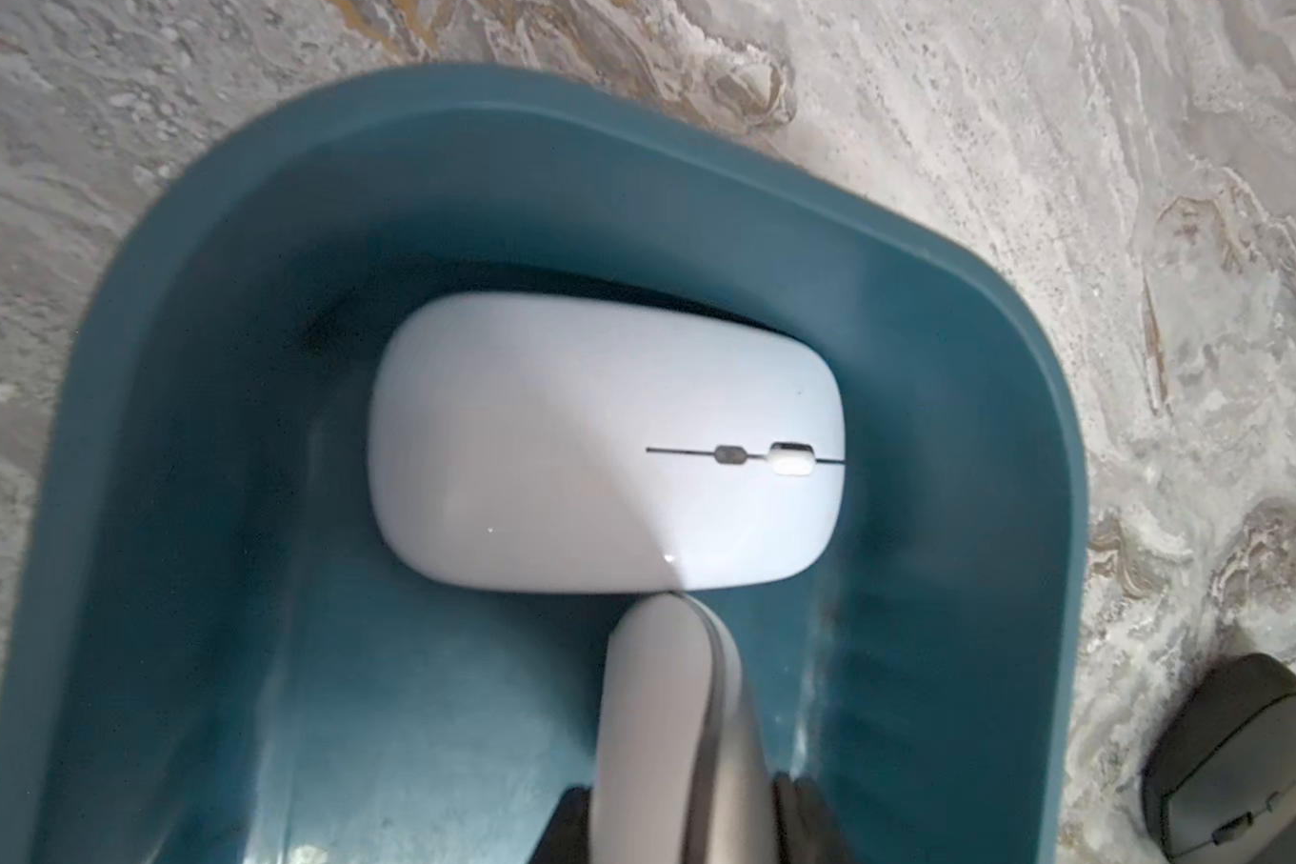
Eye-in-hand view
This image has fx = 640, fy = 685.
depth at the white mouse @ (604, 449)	13.1 cm
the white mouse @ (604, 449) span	10.4 cm
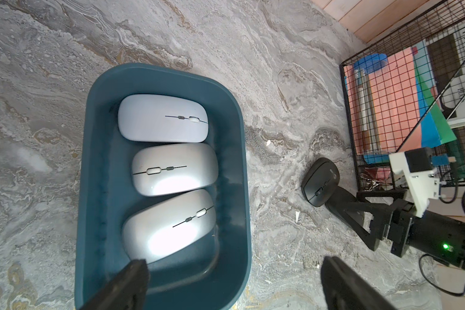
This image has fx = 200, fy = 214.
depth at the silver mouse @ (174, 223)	23.7 cm
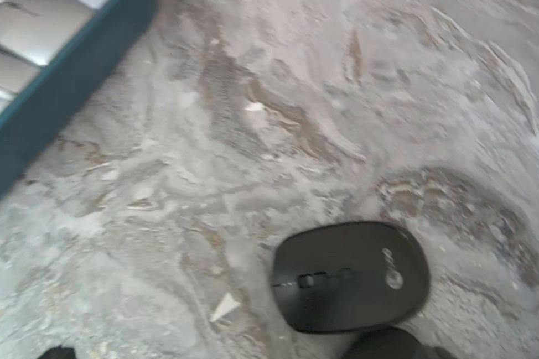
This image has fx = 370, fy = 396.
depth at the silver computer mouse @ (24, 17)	26.0 cm
